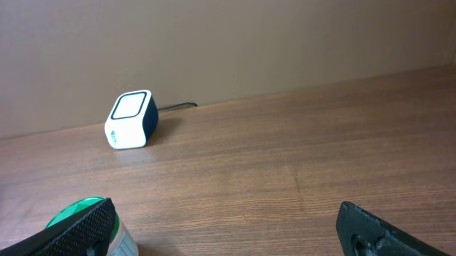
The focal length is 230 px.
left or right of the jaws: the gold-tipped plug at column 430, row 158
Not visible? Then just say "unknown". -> unknown
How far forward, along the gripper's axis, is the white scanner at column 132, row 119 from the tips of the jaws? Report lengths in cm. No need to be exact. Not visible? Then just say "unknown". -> 37
